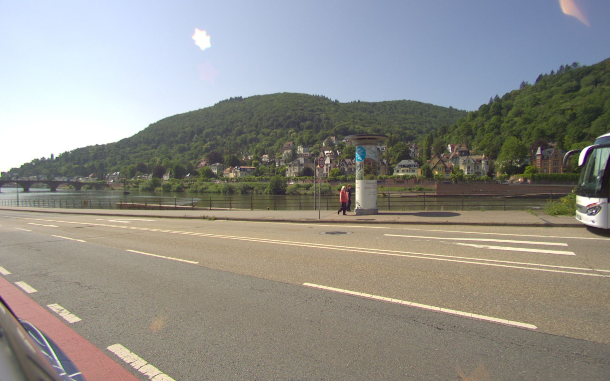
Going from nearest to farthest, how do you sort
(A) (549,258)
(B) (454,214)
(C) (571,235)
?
(A) (549,258) < (C) (571,235) < (B) (454,214)

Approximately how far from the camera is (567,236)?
32.6 feet

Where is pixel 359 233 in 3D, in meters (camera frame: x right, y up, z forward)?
(2.14, -1.56, 11.54)

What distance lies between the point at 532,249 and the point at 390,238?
361 cm

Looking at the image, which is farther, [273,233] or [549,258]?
[273,233]

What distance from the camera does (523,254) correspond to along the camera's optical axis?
7.34 m

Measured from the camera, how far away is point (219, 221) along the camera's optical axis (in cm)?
1870

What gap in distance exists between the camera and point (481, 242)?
9.07m

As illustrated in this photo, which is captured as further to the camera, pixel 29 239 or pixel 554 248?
pixel 29 239

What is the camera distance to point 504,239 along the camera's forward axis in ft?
31.4

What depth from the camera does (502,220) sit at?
1334cm

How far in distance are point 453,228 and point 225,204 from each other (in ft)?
55.4

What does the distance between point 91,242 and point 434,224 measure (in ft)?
42.8

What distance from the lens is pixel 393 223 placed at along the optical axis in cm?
1442

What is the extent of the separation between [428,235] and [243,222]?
33.1ft

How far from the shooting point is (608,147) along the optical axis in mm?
10384

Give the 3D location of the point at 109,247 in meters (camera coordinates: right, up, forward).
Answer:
(-5.55, -1.65, 9.22)

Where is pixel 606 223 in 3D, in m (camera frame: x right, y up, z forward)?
(9.55, -1.03, 9.88)

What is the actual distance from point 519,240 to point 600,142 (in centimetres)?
407

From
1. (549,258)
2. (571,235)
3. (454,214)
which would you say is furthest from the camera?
(454,214)

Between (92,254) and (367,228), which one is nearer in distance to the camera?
(92,254)

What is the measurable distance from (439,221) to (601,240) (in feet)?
17.5

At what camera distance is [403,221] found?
1439 centimetres
